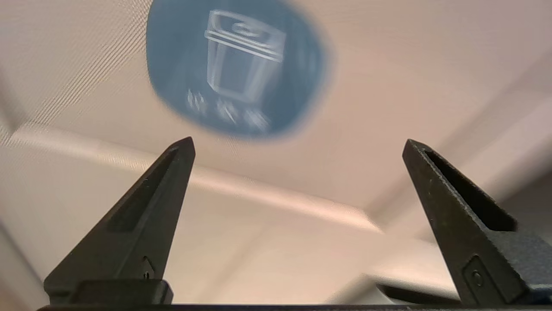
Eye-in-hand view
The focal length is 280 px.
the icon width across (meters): 0.04
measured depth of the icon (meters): 0.15
